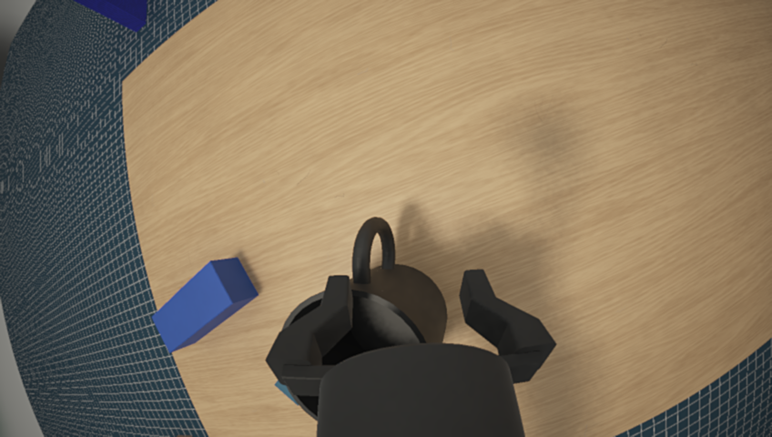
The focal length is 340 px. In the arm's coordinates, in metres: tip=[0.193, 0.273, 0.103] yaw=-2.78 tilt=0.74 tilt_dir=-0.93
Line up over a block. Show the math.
Block: pixel (204, 303)
Spot straight below the gripper: (431, 261)
Offset right in the image ≈ -0.195 m
Offset up in the image ≈ -0.036 m
Image right, in the arm's axes = (cos(yaw), sin(yaw)) = (cos(-2.78), sin(-2.78)) = (-0.935, -0.354)
Image up, in the arm's axes = (-sin(yaw), cos(yaw)) = (0.354, -0.935)
Move = offset right × image right + offset up × image up = -0.195 × (-0.935, -0.354) + (-0.036) × (0.354, -0.935) = (0.170, 0.103) m
Goal = tip + move = (0.193, 0.273) + (0.170, 0.103) = (0.363, 0.376) m
Length of the move = √(0.170² + 0.103²) = 0.199 m
Lined up to begin with (within 0.02 m)? 0.199 ≥ 0.02, so no
